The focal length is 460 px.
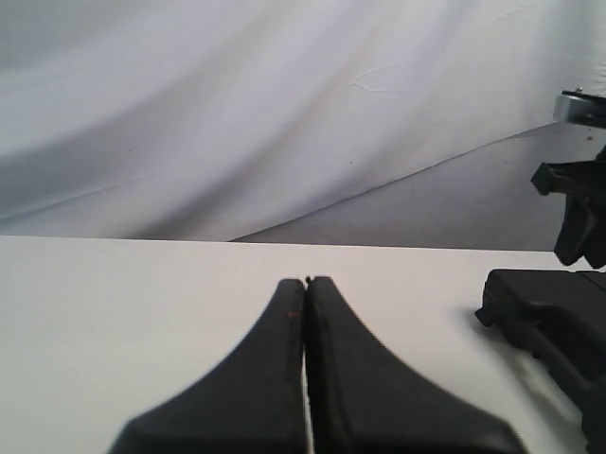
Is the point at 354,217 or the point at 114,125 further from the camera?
the point at 354,217

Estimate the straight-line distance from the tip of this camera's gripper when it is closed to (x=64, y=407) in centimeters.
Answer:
36.1

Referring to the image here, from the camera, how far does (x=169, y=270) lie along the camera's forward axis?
0.62 meters

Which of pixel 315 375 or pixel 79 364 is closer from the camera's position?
pixel 315 375

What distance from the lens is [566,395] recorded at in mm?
407

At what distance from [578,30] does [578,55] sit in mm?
44

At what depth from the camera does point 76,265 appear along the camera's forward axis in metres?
0.62

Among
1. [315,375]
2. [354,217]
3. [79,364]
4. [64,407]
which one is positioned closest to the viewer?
[315,375]

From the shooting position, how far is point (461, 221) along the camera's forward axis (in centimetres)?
101.9

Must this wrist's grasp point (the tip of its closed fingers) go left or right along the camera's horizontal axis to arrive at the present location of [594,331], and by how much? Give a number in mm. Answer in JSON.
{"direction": "right", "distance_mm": 271}

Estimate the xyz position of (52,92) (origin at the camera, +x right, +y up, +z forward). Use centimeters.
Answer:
(-42.2, 19.3, 79.9)

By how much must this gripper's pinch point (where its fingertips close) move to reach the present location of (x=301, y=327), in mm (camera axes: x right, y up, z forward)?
(-2, 8, -28)

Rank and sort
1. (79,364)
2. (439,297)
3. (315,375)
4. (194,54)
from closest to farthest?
(315,375) < (79,364) < (439,297) < (194,54)

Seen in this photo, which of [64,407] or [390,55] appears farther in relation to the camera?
[390,55]

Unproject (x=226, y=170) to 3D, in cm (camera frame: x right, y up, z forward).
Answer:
(-14.4, 6.8, 89.8)

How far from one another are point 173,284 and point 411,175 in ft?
1.82

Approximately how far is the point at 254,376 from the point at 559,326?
48.8 cm

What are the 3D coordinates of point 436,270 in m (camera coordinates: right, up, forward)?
(0.189, -0.091, 0.655)

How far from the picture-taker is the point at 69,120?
2.695 ft

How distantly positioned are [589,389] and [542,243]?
74.1cm

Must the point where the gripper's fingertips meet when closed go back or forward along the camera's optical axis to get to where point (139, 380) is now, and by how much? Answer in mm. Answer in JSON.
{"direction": "forward", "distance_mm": 303}

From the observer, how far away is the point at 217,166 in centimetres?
89.1

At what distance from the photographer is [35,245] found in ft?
2.20

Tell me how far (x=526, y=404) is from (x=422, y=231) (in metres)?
0.62

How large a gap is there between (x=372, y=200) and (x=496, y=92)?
31.4 cm

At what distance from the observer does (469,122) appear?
3.011 feet

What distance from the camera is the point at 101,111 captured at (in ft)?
2.69
